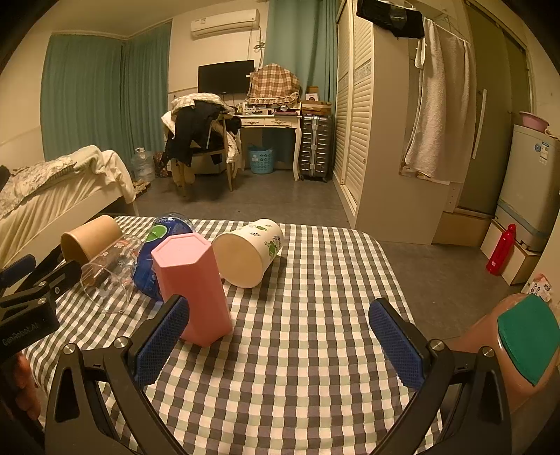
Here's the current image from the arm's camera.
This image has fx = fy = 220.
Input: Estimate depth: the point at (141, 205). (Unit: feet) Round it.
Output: approximately 6 ft
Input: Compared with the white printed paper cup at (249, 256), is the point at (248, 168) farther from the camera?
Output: yes
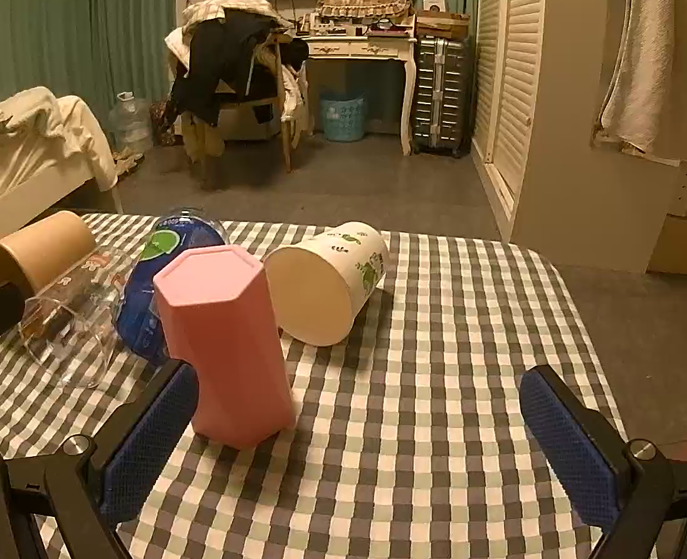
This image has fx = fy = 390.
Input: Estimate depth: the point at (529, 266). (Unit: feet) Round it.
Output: approximately 1 ft
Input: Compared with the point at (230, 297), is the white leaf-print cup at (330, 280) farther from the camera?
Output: yes
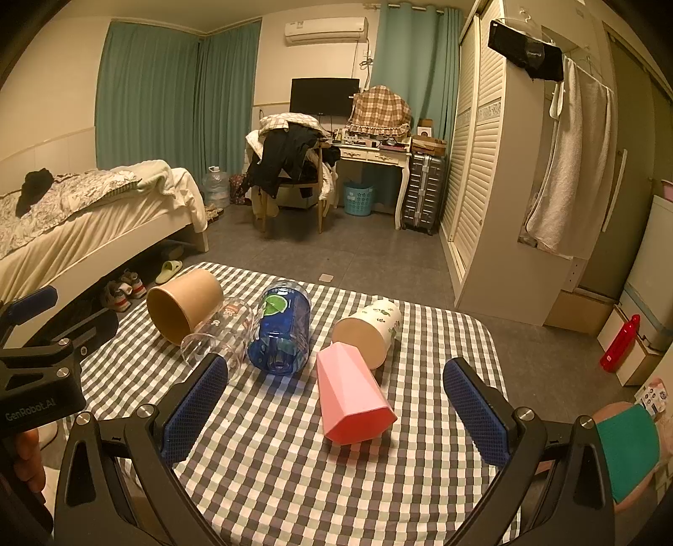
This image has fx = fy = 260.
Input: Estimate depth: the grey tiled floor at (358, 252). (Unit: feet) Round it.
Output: approximately 6 ft
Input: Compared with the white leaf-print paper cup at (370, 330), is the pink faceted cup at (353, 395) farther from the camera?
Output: no
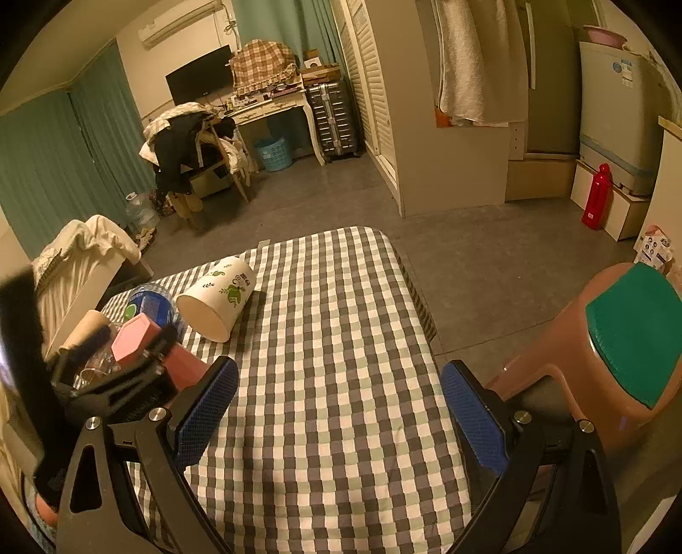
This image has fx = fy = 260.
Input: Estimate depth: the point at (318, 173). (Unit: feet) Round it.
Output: approximately 7 ft
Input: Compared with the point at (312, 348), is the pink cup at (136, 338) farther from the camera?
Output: no
